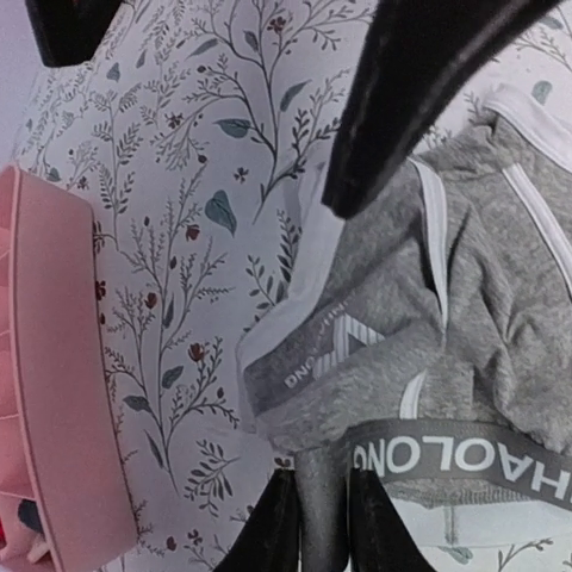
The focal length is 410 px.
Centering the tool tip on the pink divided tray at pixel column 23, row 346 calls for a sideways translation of 18.6cm to the left.
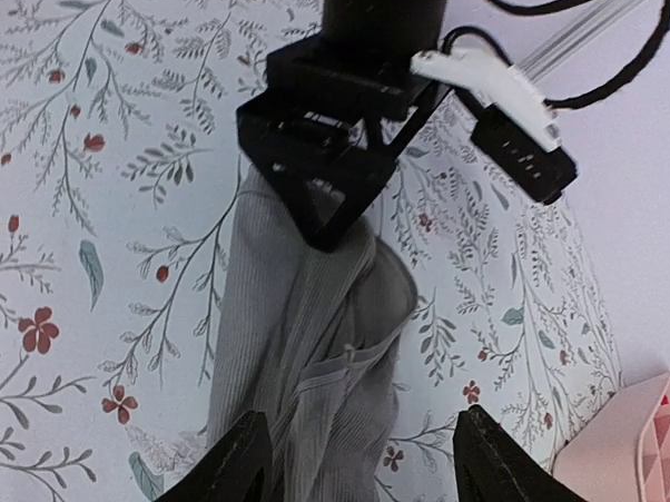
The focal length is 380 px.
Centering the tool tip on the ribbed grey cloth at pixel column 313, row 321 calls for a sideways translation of 2.4cm to the left.
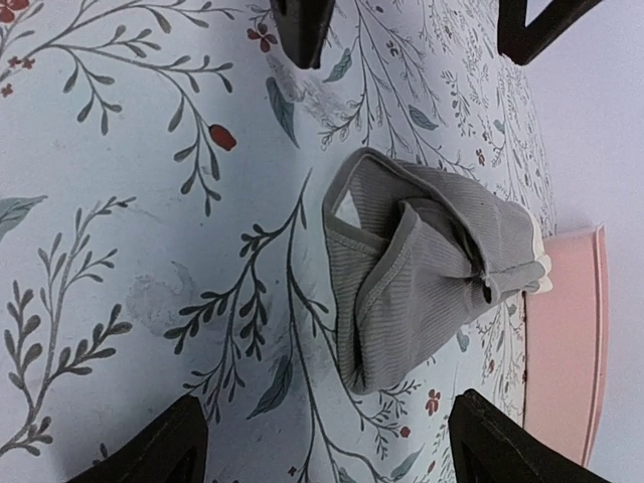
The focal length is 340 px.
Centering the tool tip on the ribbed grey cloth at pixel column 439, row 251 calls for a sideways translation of 5.0cm to the right.
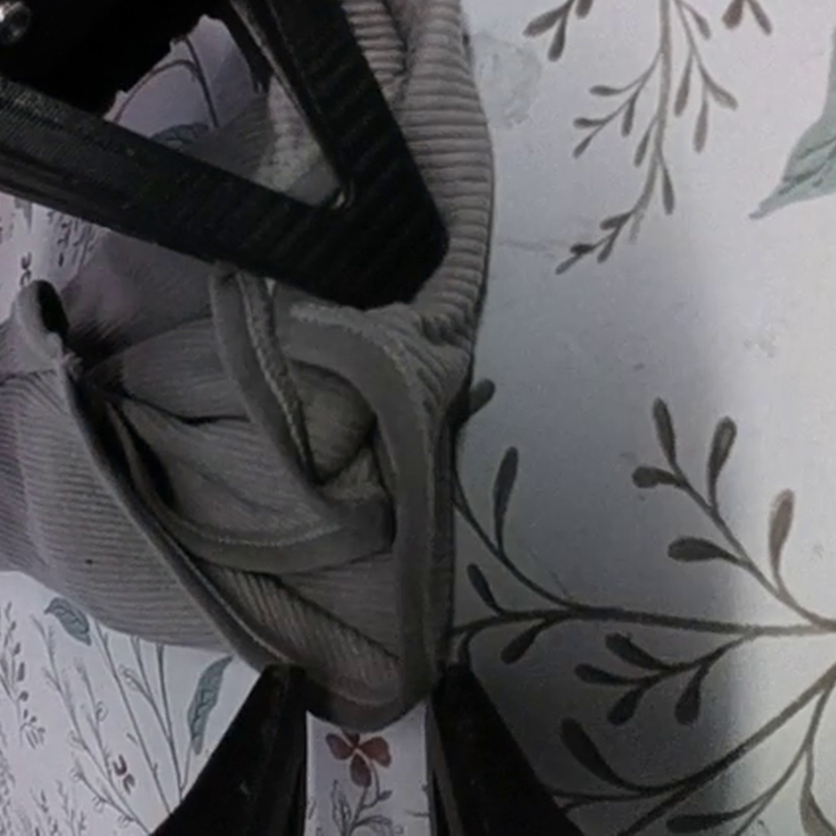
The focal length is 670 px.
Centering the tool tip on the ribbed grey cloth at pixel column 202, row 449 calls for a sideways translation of 2.9cm to the left.
